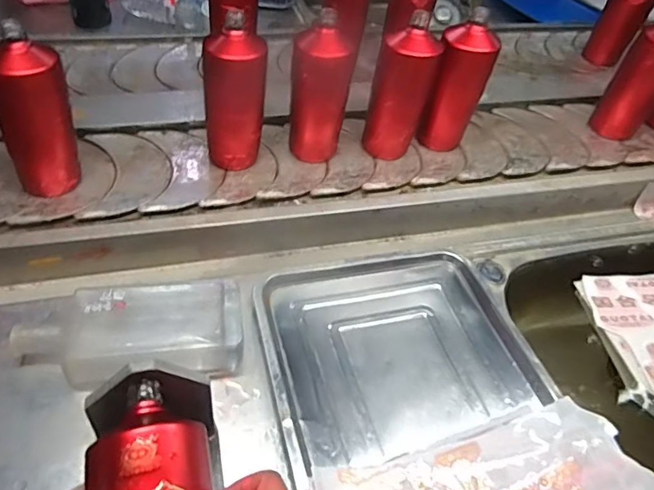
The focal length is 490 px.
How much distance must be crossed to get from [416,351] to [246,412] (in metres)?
0.198

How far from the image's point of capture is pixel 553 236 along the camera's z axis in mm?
725

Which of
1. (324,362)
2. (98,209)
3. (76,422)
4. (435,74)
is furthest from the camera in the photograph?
(435,74)

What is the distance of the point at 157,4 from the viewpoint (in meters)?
1.021

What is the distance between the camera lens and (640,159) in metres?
0.832

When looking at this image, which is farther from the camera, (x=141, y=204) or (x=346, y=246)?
(x=346, y=246)

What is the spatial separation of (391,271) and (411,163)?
0.665ft

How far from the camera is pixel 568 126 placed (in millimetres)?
887

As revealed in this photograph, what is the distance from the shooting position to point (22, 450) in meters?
0.440

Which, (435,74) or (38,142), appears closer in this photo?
(38,142)

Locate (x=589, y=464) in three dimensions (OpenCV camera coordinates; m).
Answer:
(0.236, 0.197, 0.486)

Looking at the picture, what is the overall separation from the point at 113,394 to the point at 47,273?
0.962 feet

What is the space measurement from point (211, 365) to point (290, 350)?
0.272ft

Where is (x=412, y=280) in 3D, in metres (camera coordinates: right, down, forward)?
(0.105, 0.043, 0.630)

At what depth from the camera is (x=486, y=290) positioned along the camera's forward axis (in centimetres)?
62.0

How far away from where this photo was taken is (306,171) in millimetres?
717

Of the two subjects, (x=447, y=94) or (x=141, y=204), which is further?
(x=447, y=94)

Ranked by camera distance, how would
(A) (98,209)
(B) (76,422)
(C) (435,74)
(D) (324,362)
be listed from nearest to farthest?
(B) (76,422), (D) (324,362), (A) (98,209), (C) (435,74)

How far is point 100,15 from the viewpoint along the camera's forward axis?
101.3 centimetres

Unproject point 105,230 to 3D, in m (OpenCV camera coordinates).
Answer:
(-0.268, -0.019, 0.579)

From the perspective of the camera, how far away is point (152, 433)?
0.332 metres

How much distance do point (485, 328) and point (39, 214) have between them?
55.1 centimetres

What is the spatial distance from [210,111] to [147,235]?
18.8 centimetres
